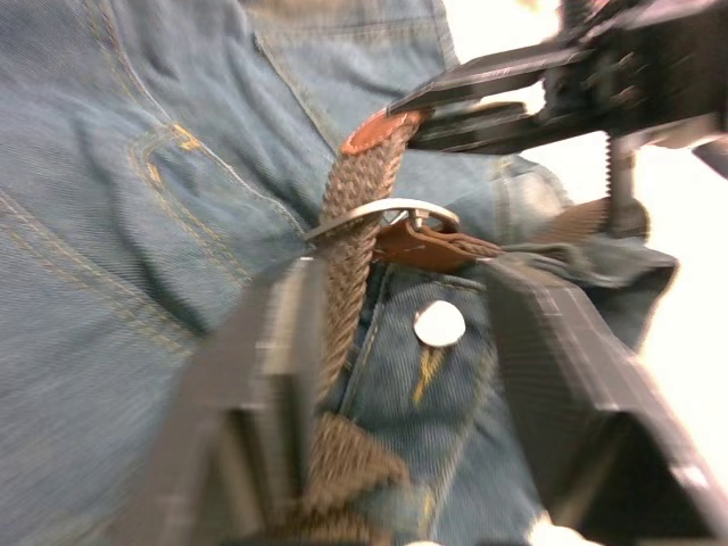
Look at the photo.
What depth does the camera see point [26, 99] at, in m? Estimated at 0.192 m.
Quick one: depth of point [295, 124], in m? I'd say 0.255 m.
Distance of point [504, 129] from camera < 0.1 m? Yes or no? no
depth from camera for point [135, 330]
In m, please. 0.156 m or so.
